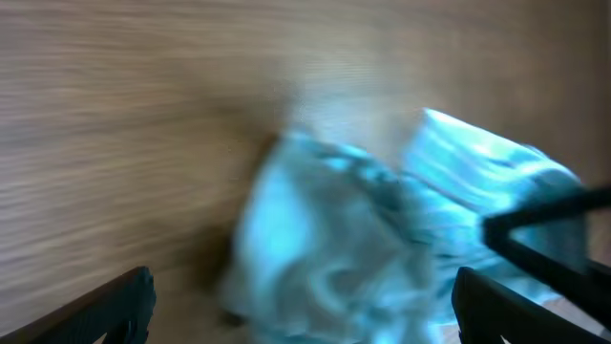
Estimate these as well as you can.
**Question:** what's the real distance point (270,272) to point (403,123)
[centimeters] Round it. Spell it out.
**Answer:** fifteen centimetres

**Question:** I need to know: is point (224,259) nearer the camera than point (301,130) is? (yes/no)
**Answer:** yes

**Question:** How far off is point (120,86) from whoever took this picture, in centimeters? Round it. Spell it out.
**Answer:** fourteen centimetres

